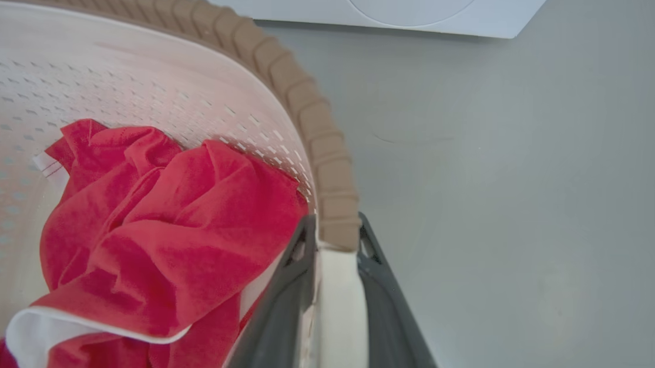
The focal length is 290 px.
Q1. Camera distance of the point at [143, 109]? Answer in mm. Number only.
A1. 172

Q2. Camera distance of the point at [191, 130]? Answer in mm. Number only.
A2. 176

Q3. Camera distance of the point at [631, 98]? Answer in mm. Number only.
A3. 206

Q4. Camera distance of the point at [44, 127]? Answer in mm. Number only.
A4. 196

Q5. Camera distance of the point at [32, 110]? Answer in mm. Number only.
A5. 183

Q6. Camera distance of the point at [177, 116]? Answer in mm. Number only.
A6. 169

